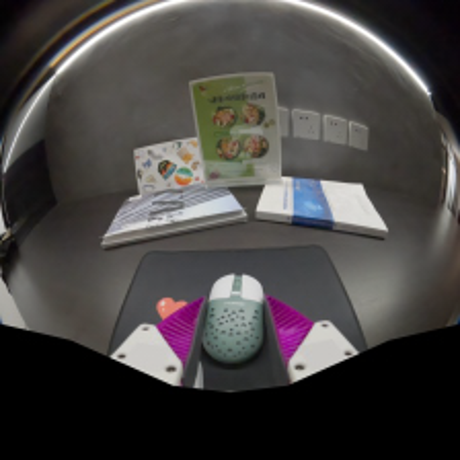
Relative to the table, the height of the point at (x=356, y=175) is 5 cm.
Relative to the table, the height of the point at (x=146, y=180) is 5 cm.
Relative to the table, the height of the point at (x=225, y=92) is 27 cm.
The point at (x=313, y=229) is 0 cm above the table.
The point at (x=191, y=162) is 8 cm above the table.
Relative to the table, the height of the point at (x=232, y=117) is 20 cm.
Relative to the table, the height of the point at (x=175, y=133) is 17 cm.
